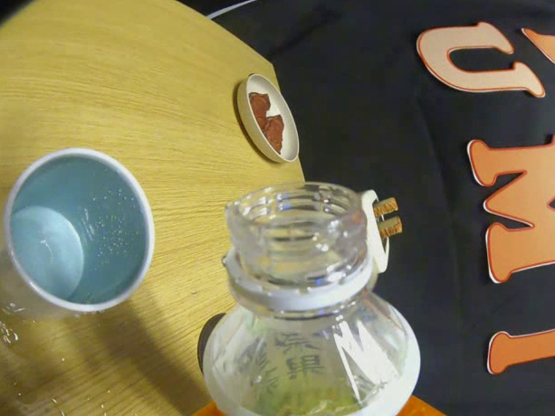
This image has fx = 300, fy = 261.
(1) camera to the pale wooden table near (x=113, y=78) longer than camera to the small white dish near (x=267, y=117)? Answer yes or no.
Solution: No.
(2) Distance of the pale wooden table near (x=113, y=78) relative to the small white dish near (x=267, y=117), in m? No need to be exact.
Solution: 0.36 m.
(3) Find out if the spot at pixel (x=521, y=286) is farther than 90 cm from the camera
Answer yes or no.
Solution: No.
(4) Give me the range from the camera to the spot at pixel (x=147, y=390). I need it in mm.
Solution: 198 mm.
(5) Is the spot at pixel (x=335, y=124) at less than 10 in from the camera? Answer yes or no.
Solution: No.
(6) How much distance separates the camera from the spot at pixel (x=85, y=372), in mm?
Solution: 160 mm.
